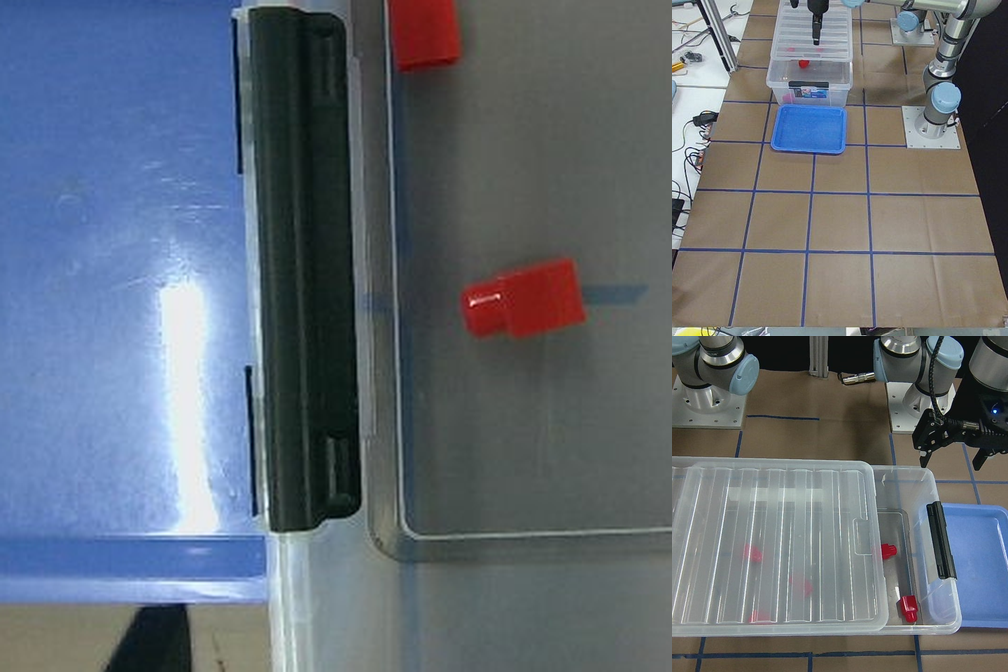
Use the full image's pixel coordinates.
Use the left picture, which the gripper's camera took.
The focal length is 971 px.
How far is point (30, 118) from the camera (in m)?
0.495
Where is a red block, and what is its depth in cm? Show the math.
Position in the image: (524, 297)
Opposite edges: (465, 317), (581, 288)
Size in the image = √((581 − 465)² + (317 − 288)²) = 120 px
Real size ≈ 5.8 cm
Depth = focal length × real size / size in the image = 971 × 5.8 / 120 = 46.9 cm
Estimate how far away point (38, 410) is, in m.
0.505
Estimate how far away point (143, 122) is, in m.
0.496
